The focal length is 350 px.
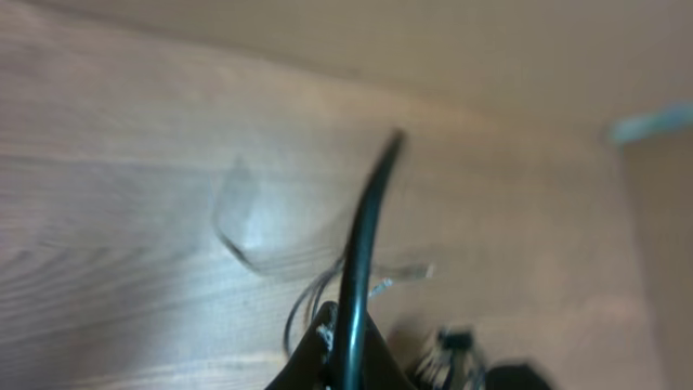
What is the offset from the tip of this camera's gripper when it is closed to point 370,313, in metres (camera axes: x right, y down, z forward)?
(0.032, 0.124, 0.376)

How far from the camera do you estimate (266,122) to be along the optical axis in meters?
0.454

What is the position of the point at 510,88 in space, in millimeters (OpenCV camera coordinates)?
(283, -187, 608)

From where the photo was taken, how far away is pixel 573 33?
48.0cm

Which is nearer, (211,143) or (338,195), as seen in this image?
(211,143)

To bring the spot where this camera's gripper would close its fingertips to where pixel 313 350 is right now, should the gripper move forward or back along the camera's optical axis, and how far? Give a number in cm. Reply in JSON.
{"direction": "back", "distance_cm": 2.9}

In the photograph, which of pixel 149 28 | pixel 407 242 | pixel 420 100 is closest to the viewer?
pixel 149 28

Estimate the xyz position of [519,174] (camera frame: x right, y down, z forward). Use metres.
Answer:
(0.326, -0.040, 0.666)

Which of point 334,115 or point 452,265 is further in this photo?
point 452,265

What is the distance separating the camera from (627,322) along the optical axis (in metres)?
0.736

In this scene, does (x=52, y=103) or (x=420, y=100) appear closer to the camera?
(x=52, y=103)

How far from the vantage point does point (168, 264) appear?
37.3 centimetres

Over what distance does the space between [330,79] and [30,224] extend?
384 mm

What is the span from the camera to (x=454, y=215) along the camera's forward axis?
1.873 feet

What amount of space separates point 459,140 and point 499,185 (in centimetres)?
11.5

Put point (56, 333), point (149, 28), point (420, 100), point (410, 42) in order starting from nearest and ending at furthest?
point (56, 333) < point (149, 28) < point (410, 42) < point (420, 100)

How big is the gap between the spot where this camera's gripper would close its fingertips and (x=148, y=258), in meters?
0.343

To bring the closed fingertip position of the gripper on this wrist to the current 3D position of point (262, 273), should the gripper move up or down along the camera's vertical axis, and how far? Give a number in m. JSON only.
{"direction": "down", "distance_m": 0.058}

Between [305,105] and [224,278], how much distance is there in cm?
24.9

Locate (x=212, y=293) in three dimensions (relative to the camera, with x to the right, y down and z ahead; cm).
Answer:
(-14.9, 10.7, 38.8)

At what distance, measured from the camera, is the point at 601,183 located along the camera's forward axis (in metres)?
0.792

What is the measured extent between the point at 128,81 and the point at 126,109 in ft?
0.109

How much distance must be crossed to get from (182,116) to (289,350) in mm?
301

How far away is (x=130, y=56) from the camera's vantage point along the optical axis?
15.53 inches

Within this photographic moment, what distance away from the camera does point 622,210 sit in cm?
81.0

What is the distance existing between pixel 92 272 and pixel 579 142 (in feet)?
2.987

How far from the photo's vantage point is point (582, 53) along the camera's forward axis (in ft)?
1.733
